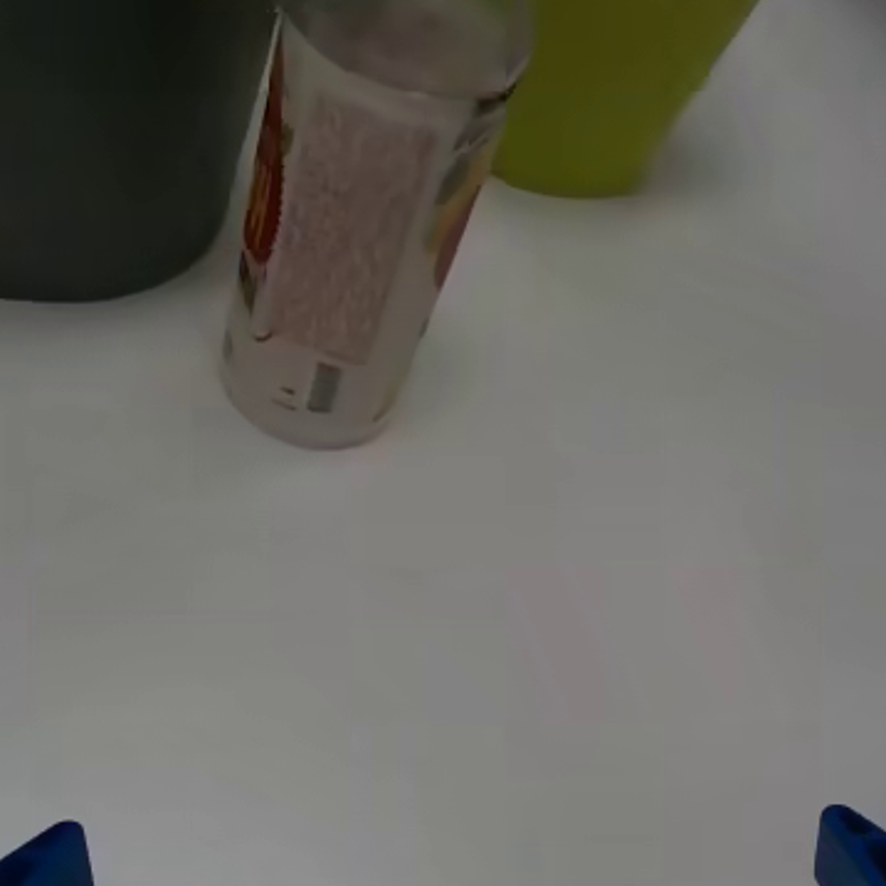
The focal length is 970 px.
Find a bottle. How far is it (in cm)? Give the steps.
Position in the image: (368, 198)
Edges: (270, 85), (501, 125)
Span in pixels = sqrt((501 - 270)^2 + (125 - 85)^2) = 234 px
Physical span: about 6.4 cm
Depth = focal length * physical span / span in pixels = 970 * 6.4 / 234 = 26.5 cm
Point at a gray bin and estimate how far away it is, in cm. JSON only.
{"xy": [82, 25], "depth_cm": 26.4}
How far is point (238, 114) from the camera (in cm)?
33.7
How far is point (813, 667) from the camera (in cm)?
35.8
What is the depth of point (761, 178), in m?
0.553
